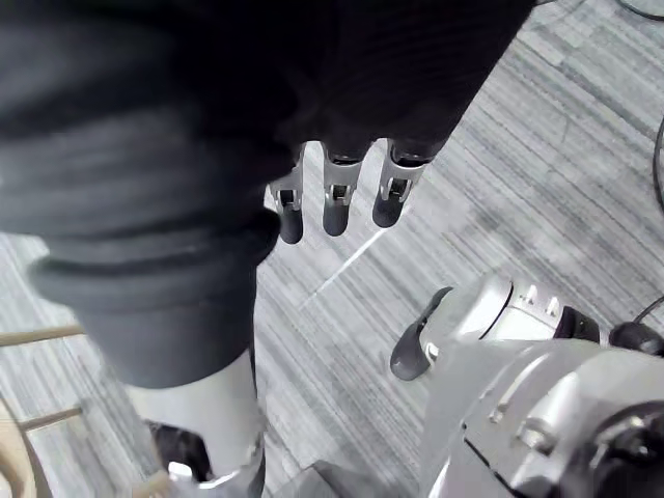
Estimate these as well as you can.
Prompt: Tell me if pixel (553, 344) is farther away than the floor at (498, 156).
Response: No

